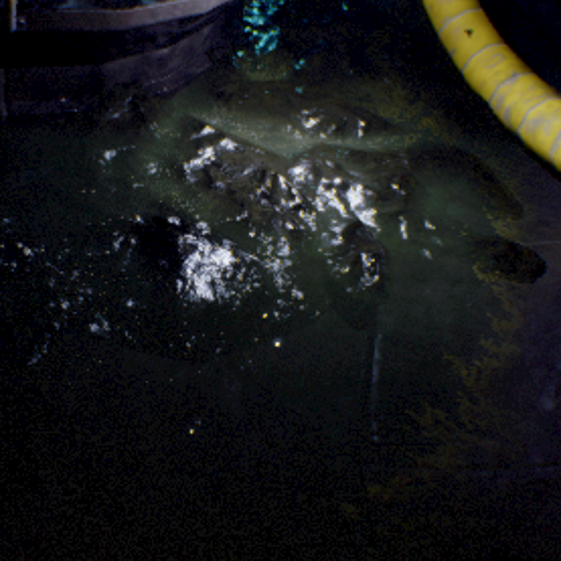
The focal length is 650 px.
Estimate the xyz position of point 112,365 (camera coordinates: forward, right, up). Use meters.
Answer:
(3.03, -0.82, -0.41)

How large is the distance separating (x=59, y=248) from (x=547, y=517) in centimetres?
258

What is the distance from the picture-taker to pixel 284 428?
3.10 m

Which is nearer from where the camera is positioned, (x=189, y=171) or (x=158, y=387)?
(x=158, y=387)

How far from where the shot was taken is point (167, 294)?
3228mm

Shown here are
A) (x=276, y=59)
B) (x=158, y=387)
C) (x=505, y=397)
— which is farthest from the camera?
(x=276, y=59)

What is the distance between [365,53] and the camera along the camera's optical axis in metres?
5.62

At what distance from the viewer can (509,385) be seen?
11.3 ft

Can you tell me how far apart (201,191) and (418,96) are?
101 inches

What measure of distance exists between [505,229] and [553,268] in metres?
0.45

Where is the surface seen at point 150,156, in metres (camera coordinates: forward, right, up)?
(4.04, -0.85, 0.79)

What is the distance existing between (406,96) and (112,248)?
324 cm

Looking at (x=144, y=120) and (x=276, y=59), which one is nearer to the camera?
(x=144, y=120)

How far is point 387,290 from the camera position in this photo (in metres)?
3.78

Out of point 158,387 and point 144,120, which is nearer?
point 158,387

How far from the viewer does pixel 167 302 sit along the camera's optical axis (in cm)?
322

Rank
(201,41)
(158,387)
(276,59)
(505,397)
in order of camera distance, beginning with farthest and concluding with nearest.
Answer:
1. (276,59)
2. (201,41)
3. (505,397)
4. (158,387)

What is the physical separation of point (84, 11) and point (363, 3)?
3.80 m

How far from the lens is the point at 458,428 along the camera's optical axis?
3.22 m

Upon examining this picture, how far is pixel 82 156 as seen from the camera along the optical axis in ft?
12.6

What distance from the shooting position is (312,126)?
465 cm

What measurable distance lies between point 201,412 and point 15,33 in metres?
2.21

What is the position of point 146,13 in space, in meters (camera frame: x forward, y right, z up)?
(3.62, -0.79, 1.55)
